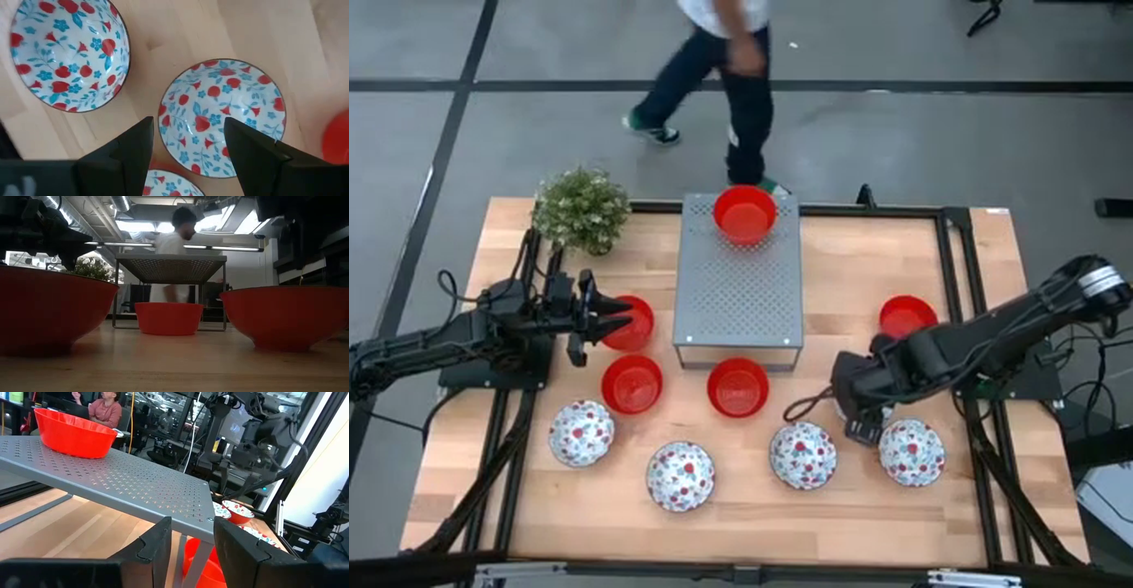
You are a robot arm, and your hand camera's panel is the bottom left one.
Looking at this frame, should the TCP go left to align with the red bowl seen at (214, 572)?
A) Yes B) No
B
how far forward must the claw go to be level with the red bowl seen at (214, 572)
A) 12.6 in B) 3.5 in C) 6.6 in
C
